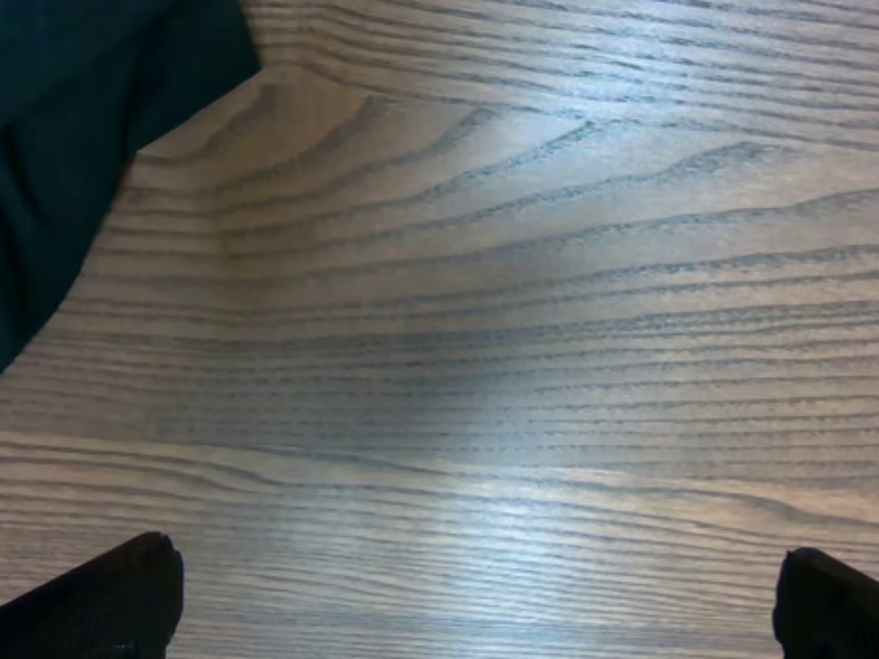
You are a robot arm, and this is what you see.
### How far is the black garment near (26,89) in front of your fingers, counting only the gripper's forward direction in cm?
about 9.9 centimeters

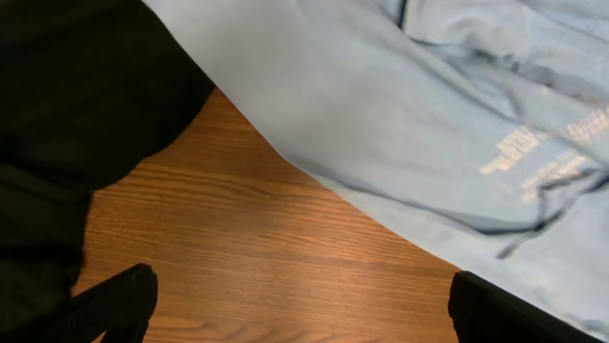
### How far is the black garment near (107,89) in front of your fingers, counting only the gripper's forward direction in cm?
about 15.7 centimeters

